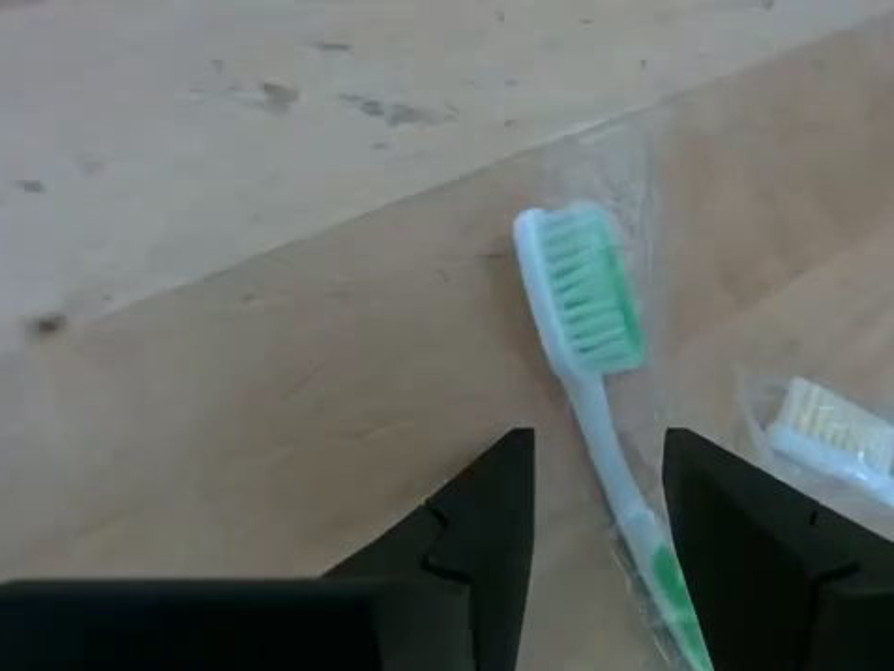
How far does the camera sit from the wrapped green toothbrush @ (581, 310)? No need to be exact. Write numbers in words.
Answer:
ten centimetres
